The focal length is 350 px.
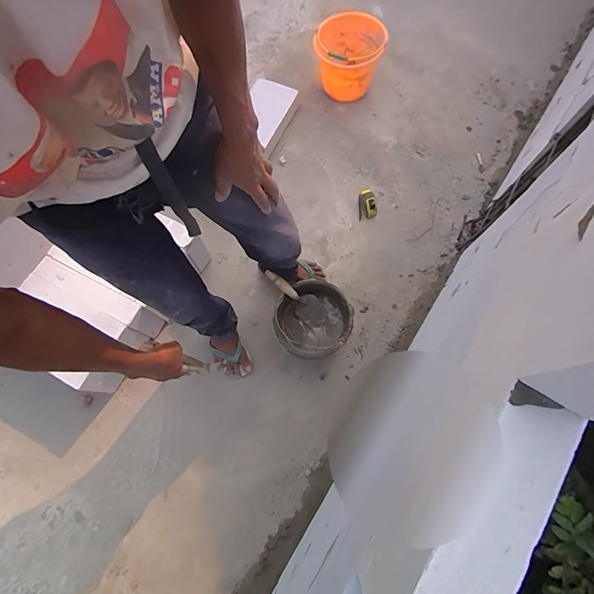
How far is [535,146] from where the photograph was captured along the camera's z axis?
117.2 centimetres

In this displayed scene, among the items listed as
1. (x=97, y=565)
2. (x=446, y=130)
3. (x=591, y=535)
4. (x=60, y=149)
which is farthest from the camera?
(x=591, y=535)

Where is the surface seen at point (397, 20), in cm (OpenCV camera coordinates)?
(45.4, -125.3, 159.8)

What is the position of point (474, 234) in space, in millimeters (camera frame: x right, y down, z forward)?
(638, -224, 1270)

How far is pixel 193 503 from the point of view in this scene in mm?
1087

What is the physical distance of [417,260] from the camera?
1292mm

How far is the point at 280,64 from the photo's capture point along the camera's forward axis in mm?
1602

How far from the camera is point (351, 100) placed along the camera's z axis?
147.6cm

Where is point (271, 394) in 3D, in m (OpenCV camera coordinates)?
(-0.086, 0.324, 1.178)

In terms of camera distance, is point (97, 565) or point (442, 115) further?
point (442, 115)

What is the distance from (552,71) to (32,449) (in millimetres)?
2355

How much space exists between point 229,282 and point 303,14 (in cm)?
134.4

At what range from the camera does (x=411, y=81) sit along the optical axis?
151.6 centimetres

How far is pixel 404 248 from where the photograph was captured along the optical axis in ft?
4.302

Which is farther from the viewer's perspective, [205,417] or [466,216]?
[466,216]

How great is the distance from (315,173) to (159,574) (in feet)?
4.704

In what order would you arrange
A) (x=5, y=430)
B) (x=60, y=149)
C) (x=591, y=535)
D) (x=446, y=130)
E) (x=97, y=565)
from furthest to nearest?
1. (x=591, y=535)
2. (x=446, y=130)
3. (x=5, y=430)
4. (x=97, y=565)
5. (x=60, y=149)

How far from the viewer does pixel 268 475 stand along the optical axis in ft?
3.658

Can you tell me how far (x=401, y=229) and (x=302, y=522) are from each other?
3.396 ft

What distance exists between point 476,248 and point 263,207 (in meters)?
0.673

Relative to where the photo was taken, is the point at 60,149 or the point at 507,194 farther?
the point at 507,194

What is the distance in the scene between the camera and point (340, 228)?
1.338 m

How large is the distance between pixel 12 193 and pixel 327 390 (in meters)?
1.005
